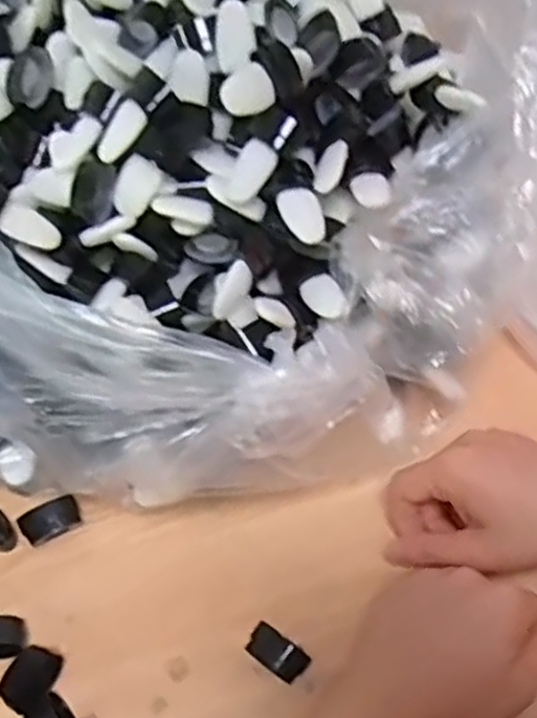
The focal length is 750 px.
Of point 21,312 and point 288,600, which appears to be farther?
point 288,600

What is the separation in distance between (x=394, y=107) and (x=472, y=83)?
6.1cm

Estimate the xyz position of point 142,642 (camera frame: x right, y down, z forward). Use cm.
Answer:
(-6.9, 15.7, 39.6)

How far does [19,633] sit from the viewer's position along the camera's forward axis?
1.282 ft

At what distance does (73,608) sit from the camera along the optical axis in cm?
40.8

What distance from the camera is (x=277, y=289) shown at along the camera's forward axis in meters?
0.469

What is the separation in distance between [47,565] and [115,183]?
0.220m

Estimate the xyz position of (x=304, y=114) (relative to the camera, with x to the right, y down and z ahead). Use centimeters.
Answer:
(2.1, -13.7, 45.9)

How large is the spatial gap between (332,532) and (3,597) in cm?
19.1

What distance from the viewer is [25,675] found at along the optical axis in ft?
1.231

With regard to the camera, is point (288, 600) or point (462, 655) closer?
point (462, 655)

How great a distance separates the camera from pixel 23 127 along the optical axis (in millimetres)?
481

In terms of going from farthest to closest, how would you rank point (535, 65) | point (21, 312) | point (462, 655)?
point (535, 65), point (21, 312), point (462, 655)

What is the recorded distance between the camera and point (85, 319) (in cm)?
36.0

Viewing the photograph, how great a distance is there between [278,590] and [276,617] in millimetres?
17

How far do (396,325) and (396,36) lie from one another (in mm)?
228

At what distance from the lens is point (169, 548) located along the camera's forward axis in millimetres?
428

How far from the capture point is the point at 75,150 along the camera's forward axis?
0.445m

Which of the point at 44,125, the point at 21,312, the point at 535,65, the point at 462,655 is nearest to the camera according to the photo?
the point at 462,655

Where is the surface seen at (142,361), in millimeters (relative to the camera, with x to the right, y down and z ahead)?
(-59, 3, 359)

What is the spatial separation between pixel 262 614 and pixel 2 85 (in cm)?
34.4

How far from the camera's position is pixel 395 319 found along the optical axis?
1.349 feet
